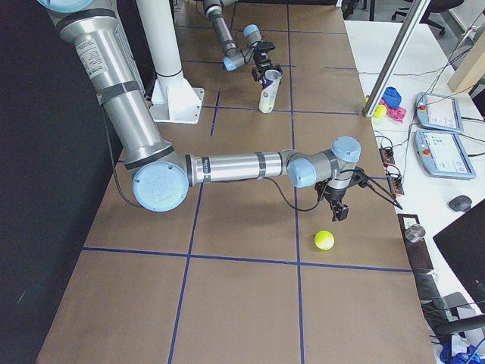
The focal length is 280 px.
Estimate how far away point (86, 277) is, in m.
0.979
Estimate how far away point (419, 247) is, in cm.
108.1
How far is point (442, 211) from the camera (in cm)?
124.6
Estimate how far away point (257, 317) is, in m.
0.909
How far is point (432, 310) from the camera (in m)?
1.000
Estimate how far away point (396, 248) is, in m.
1.039
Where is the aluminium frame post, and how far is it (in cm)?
(412, 19), 103.7 cm
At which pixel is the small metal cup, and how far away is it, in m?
(414, 233), 1.087 m
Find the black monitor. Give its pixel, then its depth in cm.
(461, 243), 88.5 cm
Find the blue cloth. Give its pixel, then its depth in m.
(392, 97), 1.671 m
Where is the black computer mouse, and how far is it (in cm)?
(459, 202), 124.0 cm
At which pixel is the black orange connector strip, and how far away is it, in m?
(395, 182), 1.287 m
